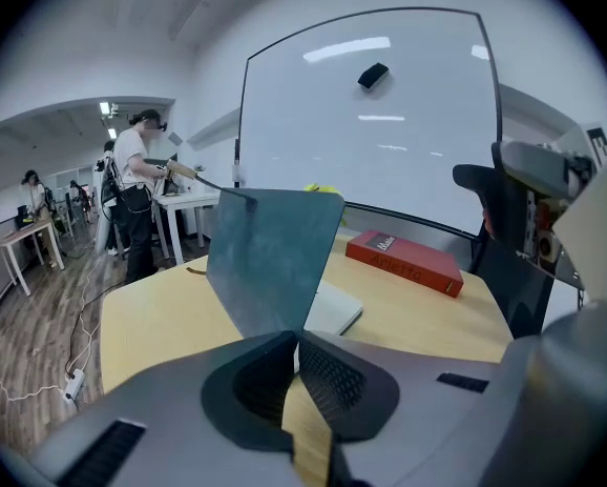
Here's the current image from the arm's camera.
How far does the camera sit from the surface at [176, 128]?
A) 1.562 m
B) 0.893 m
A
How far away from the viewer does the surface at [230, 184] sit?
A) 0.880 m
B) 1.557 m
B
The surface at [215, 252] is how far from the surface at [357, 309]?
A) 0.502 m
B) 0.211 m
C) 0.136 m
D) 0.325 m
B
camera to the surface at [215, 252] distance pls
A) 0.680 m
B) 0.117 m
C) 0.378 m
D) 0.210 m
D
which of the surface at [309, 232] and the surface at [372, 246] does the camera see from farther away
A) the surface at [372, 246]
B) the surface at [309, 232]
A
Which lies at the greater depth: the surface at [293, 157] or the surface at [357, 309]?
A) the surface at [357, 309]
B) the surface at [293, 157]
B
From the surface at [293, 157], how far is the surface at [176, 128]?
A) 0.538 m
B) 2.255 m
C) 1.399 m
D) 0.867 m
B
Please give distance of the surface at [309, 232] from the surface at [230, 184].
A) 1.761 m
B) 2.988 m
C) 0.612 m
D) 1.038 m
A
